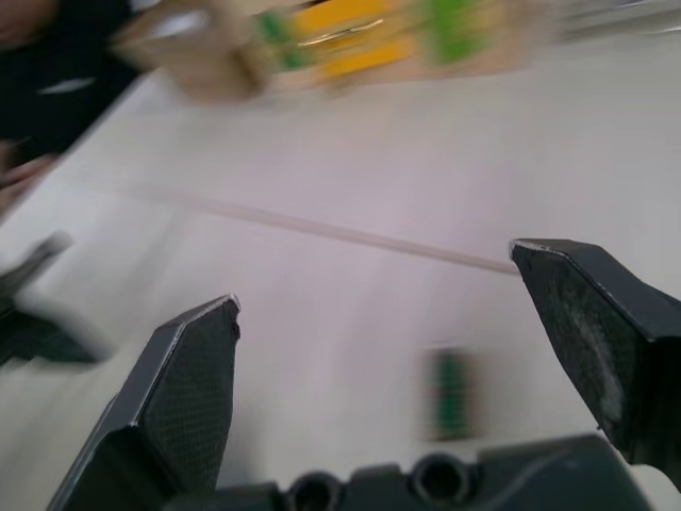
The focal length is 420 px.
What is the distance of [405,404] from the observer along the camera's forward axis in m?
0.210

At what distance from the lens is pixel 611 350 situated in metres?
0.066

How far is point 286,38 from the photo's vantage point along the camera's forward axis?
387 millimetres

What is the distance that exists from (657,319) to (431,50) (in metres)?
0.349

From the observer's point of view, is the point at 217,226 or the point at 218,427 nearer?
the point at 218,427

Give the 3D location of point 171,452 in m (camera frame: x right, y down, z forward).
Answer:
(-0.027, 0.032, 0.066)

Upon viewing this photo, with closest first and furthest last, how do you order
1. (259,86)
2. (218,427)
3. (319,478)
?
(319,478)
(218,427)
(259,86)

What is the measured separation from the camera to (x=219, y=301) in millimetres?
100

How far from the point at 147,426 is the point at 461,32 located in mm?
364

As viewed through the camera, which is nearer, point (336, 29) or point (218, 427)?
point (218, 427)

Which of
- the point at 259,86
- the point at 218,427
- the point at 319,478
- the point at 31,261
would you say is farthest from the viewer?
the point at 259,86

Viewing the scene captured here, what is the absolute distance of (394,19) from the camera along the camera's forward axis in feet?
1.114

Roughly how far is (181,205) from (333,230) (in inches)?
6.15

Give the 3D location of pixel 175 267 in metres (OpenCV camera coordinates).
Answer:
(-0.129, 0.013, 0.325)

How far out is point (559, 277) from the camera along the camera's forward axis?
8.1 cm

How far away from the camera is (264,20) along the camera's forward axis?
1.237 feet

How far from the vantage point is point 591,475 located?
46 mm

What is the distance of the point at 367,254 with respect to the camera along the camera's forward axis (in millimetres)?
281

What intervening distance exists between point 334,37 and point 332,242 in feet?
0.644

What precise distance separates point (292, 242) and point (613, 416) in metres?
0.255

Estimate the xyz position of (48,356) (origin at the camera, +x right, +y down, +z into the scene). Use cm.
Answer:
(-15.7, 5.6, 22.1)

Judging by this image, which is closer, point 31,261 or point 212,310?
point 212,310
